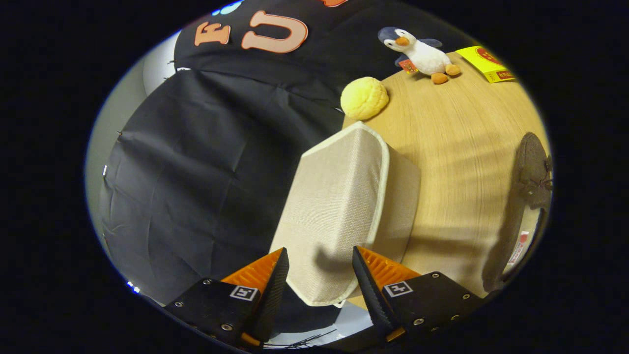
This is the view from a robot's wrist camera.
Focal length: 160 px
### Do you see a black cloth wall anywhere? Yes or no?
yes

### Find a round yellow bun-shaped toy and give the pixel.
column 364, row 98

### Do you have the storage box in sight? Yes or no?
yes

